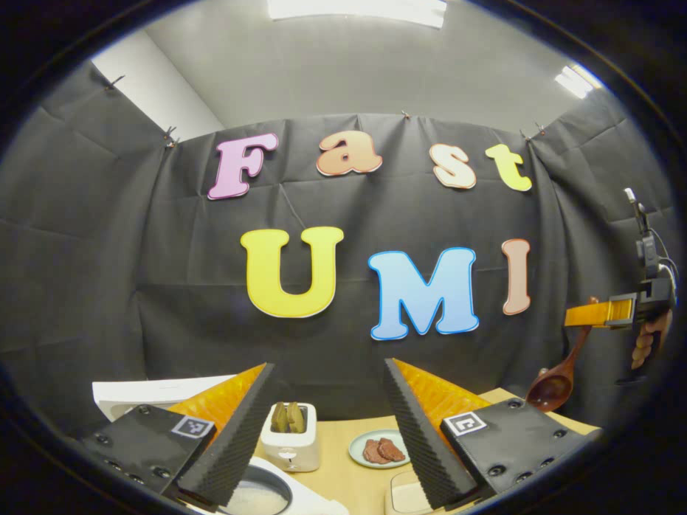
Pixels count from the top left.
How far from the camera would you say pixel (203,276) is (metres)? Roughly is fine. Pixel (203,276) sits about 0.76 m away.
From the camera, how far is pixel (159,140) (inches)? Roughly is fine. It's 33 in away.
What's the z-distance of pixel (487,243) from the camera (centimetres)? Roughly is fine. About 72 cm.
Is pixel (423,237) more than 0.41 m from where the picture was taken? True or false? True.
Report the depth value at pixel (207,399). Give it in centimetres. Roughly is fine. Its depth is about 9 cm.
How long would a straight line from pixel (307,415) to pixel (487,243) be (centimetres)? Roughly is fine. 84 cm or so.
